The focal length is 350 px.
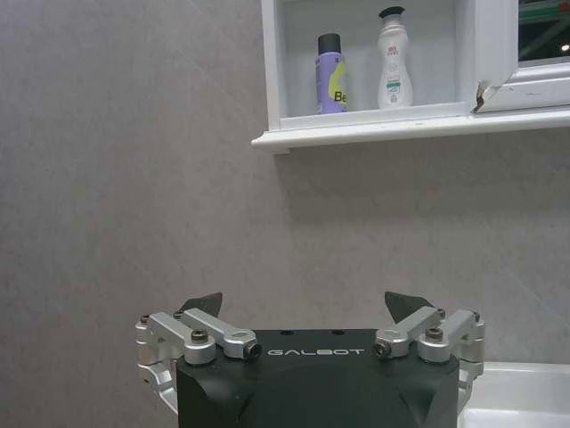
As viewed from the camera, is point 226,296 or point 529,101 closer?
point 529,101

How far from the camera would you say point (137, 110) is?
0.621 meters

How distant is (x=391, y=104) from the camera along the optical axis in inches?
19.23

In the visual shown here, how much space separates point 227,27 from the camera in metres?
0.577

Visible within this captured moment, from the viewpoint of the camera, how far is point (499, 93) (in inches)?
16.53

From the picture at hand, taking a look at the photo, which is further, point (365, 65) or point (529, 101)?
point (365, 65)

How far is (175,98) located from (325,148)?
0.280 meters

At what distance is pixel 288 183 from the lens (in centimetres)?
58.9

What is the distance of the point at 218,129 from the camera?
0.600 metres

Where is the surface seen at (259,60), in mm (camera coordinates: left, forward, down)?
(50, 575, -264)

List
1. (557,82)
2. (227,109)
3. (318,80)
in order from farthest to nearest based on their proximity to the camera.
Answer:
(227,109) > (318,80) > (557,82)

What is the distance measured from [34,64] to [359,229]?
2.233ft

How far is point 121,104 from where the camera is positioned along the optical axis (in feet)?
2.049

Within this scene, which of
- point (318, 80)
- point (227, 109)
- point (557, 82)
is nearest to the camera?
point (557, 82)

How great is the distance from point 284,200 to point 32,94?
20.92 inches

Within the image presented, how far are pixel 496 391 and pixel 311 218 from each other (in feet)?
1.287

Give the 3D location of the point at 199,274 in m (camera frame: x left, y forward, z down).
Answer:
(0.165, 0.637, 0.104)

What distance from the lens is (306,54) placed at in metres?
0.558

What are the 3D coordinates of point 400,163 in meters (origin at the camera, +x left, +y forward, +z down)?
(-0.178, 0.552, -0.087)

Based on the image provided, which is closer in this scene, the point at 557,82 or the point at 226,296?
the point at 557,82

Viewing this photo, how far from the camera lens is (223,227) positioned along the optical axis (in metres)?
0.619

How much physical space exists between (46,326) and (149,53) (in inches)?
23.08

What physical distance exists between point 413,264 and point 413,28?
0.367m
